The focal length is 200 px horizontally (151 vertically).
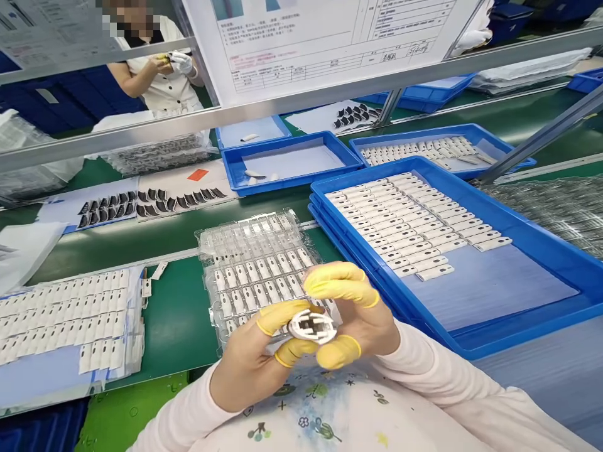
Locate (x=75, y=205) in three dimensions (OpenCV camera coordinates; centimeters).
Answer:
(-112.2, -13.4, 80.5)

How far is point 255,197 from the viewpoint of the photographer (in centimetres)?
88.5

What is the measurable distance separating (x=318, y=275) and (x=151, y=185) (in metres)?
1.103

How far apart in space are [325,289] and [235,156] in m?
1.050

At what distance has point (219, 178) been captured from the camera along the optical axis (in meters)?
0.899

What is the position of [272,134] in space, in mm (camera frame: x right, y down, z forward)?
(-172, -707, 1129)

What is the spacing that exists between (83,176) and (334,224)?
1621mm

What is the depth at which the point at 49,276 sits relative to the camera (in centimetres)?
64.0

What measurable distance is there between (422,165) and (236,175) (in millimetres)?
729

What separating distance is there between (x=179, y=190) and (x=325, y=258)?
764mm

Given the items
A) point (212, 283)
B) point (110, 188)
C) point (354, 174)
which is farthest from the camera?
point (110, 188)

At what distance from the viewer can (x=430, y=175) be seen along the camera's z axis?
2.243 ft

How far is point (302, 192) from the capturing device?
915 millimetres

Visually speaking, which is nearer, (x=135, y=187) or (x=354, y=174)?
(x=354, y=174)

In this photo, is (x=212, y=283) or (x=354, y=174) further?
(x=354, y=174)

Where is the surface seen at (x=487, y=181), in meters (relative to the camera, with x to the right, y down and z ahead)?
(0.693, -0.226, 0.876)

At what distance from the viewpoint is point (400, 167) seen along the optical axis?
0.706 metres

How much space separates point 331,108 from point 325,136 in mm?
403

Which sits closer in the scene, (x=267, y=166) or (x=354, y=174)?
(x=354, y=174)

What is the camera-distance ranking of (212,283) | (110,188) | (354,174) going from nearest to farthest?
1. (212,283)
2. (354,174)
3. (110,188)

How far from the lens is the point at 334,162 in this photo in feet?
3.224

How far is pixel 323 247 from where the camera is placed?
70.0 cm

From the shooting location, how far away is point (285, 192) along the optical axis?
2.945 ft
